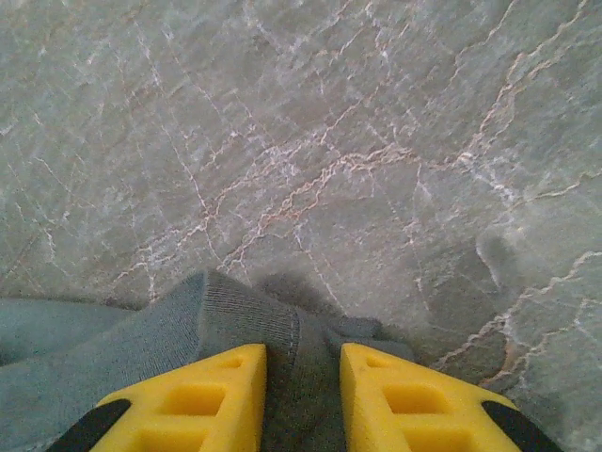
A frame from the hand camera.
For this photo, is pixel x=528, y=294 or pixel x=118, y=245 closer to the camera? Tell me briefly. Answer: Pretty sure it's pixel x=528, y=294.
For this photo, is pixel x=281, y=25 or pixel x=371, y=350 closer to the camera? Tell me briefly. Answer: Pretty sure it's pixel x=371, y=350.
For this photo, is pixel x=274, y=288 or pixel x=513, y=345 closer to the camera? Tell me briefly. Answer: Pretty sure it's pixel x=513, y=345.
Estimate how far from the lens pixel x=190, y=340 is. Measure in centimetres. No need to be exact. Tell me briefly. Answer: Its depth is about 10 cm.
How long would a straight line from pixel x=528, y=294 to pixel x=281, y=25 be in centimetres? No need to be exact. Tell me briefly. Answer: roughly 12 cm
